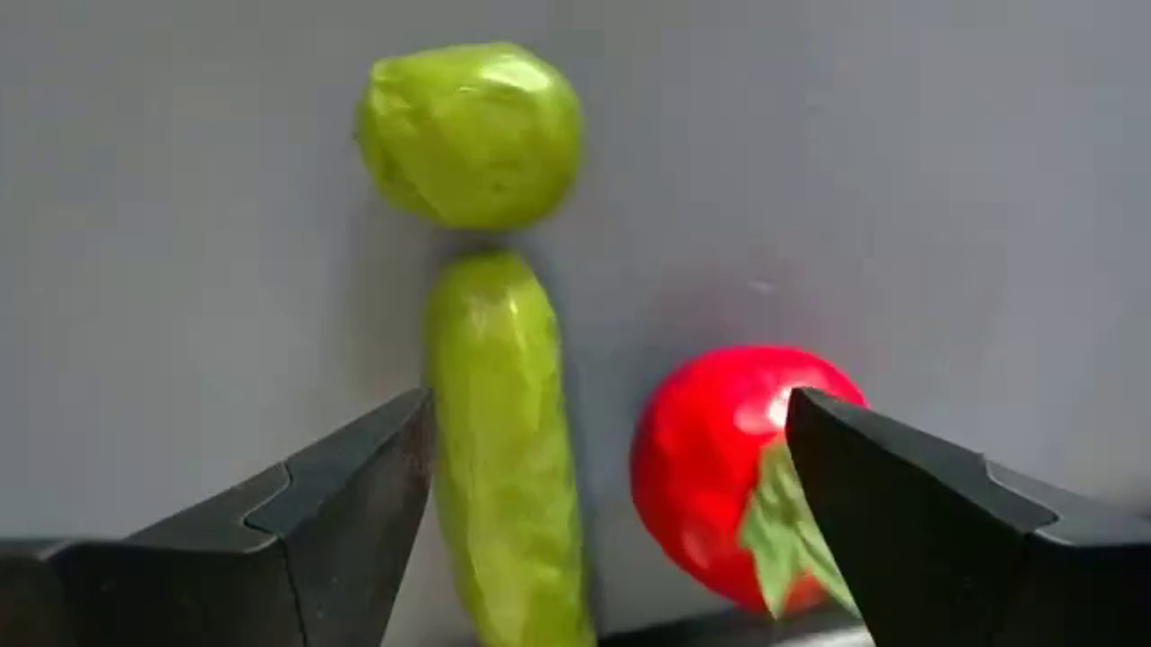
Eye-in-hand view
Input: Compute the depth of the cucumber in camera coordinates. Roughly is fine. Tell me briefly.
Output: About 15 cm.
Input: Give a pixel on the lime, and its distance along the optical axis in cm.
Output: (472, 133), 12 cm
